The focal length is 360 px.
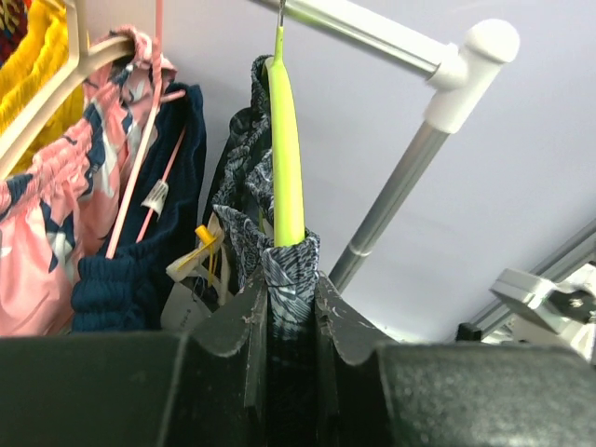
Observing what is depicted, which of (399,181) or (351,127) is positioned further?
(351,127)

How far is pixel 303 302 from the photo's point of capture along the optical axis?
10.6 cm

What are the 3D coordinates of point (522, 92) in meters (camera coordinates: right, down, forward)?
(0.272, -0.164, 0.437)

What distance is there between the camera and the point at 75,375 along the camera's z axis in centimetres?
3.1

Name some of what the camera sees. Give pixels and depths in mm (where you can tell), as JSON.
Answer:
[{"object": "green hanger", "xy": [286, 158]}, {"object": "cloth", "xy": [290, 265], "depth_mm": 107}]

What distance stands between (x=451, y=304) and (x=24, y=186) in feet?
2.269

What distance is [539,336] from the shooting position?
271 millimetres

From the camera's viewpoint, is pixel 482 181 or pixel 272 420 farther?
pixel 482 181

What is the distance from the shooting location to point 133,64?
32.6 cm

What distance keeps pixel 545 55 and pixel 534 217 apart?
24.1 centimetres

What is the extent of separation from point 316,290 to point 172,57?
1.468 ft

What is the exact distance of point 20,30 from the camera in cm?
33.7

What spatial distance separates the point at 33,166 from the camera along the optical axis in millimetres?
208

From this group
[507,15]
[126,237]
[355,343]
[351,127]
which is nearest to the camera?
[355,343]

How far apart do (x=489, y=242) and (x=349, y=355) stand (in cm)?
60.8

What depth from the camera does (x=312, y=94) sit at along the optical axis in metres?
0.473

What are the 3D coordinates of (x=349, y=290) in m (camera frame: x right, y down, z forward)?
(0.099, 0.124, 0.714)

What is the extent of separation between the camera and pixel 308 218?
24.04 inches
